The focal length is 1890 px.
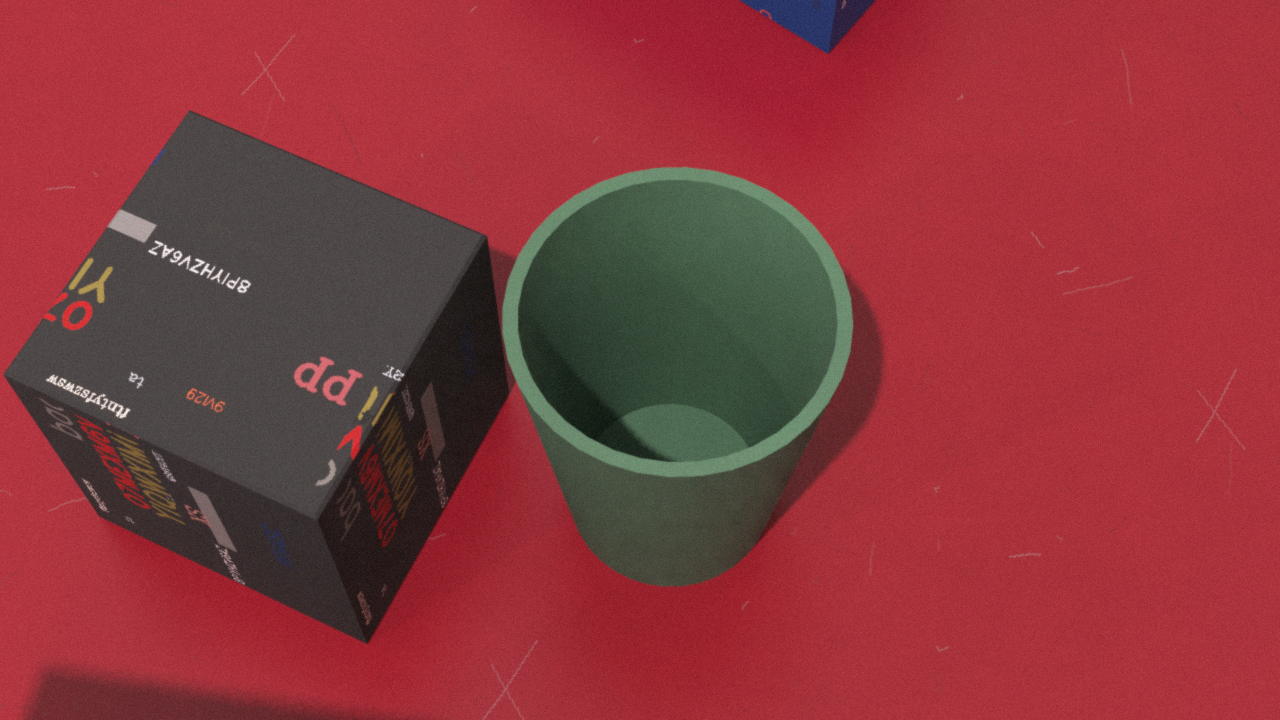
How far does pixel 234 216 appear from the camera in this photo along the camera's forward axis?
388 millimetres

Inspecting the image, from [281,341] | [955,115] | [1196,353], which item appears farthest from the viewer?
[955,115]

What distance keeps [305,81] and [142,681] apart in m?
0.164

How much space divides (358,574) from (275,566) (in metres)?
0.019

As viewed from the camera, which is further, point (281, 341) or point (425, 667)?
point (425, 667)

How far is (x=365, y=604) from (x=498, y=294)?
0.092 meters

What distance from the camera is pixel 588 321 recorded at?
0.407 m

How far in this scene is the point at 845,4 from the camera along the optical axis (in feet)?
1.596

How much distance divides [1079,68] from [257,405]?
246mm

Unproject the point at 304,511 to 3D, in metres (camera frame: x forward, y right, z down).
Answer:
(0.359, -0.064, 0.029)

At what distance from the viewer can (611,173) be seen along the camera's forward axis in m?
0.483

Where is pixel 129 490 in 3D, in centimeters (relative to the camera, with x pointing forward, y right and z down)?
(40.5, -11.0, 2.8)

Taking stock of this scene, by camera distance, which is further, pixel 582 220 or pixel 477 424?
pixel 477 424

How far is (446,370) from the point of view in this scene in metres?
0.398

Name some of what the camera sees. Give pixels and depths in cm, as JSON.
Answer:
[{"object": "cup", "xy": [675, 362], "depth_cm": 43.4}]

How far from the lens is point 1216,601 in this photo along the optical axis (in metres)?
0.431

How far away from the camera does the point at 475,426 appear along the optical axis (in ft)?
1.434

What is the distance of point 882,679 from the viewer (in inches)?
16.65
